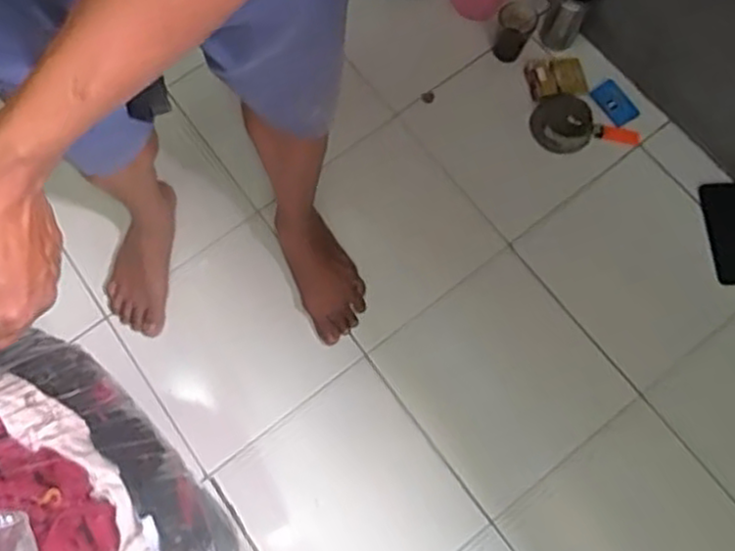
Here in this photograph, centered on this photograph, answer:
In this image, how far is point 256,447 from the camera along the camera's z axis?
1.096m

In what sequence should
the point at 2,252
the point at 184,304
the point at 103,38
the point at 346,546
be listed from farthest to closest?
the point at 184,304 > the point at 346,546 > the point at 2,252 > the point at 103,38

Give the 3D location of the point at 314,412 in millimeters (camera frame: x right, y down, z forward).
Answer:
(-80, 197, 1111)

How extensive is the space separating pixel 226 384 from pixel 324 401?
151mm

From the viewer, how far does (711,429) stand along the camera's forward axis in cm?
110.1

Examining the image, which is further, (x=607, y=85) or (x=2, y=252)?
(x=607, y=85)

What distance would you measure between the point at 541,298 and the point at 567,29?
449 mm

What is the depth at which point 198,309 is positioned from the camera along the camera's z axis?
45.69 inches

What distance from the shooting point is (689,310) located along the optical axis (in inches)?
45.00

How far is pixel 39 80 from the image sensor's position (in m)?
0.334

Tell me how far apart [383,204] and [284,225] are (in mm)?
215

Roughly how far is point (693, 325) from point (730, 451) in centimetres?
17.7

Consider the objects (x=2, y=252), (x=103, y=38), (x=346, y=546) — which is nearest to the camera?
(x=103, y=38)

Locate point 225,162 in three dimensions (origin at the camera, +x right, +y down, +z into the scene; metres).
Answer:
(-0.237, -0.189, 1.197)

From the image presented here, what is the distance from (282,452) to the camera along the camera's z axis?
3.598ft

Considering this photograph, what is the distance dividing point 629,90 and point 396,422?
655 millimetres

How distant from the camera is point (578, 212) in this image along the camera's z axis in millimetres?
1190

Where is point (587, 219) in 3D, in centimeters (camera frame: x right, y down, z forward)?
(34.8, -9.3, 119.0)

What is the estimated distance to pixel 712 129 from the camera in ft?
3.823

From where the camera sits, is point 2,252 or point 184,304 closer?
point 2,252

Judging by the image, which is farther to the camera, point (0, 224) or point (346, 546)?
point (346, 546)

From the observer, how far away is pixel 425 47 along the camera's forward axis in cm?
124.7

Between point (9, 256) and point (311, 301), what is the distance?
2.521ft
